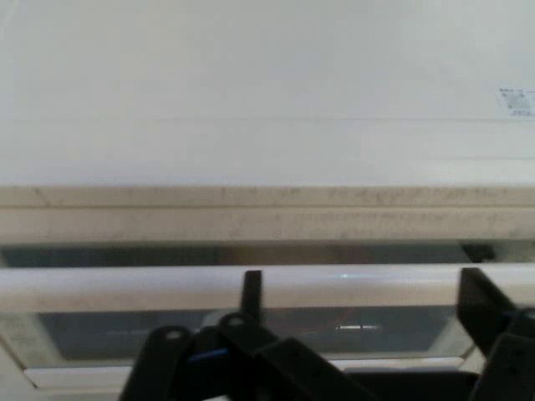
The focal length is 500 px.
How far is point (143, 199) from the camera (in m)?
0.28
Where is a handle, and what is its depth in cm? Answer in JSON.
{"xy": [125, 286], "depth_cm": 25.4}
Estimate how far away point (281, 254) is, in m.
0.32
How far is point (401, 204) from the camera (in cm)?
29.3
